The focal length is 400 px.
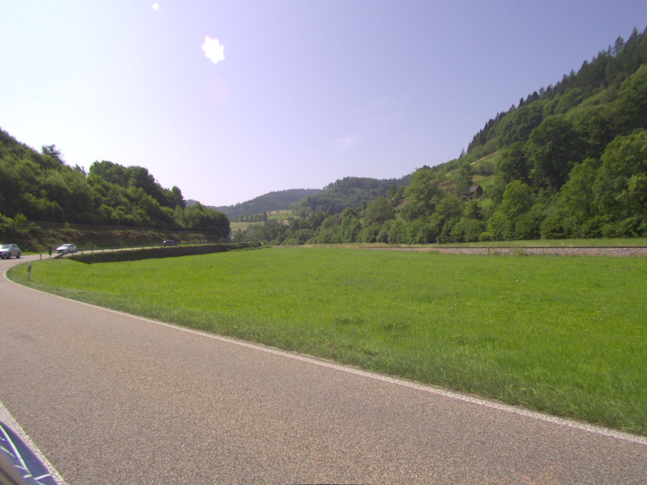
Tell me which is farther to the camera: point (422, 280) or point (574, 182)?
point (574, 182)

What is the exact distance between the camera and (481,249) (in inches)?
2150

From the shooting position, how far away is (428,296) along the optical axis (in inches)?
593

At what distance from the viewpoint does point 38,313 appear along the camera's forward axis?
9594mm

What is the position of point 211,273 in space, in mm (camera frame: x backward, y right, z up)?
(-38834, -10708, -2934)

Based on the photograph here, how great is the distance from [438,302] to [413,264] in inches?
826

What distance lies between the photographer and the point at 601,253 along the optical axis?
39.5 metres

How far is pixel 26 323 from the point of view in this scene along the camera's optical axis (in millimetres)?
8188

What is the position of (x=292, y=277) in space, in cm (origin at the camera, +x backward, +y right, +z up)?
(-2883, -221, -243)

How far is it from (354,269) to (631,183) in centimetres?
5483

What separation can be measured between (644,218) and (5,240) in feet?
331

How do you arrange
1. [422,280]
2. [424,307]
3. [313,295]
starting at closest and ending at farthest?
[424,307], [313,295], [422,280]

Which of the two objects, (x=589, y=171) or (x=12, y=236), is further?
(x=589, y=171)

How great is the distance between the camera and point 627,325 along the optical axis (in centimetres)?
931

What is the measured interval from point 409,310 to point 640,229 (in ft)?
227

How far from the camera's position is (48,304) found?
37.0 feet

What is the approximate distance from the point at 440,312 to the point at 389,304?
94.8 inches

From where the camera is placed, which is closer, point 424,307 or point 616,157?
point 424,307

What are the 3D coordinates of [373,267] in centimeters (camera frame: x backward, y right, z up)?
(-3353, 415, -204)

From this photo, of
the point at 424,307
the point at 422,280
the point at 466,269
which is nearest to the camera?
the point at 424,307

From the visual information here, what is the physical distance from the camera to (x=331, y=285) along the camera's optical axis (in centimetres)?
2112

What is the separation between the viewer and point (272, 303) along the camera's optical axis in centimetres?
1561

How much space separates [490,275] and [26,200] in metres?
84.9
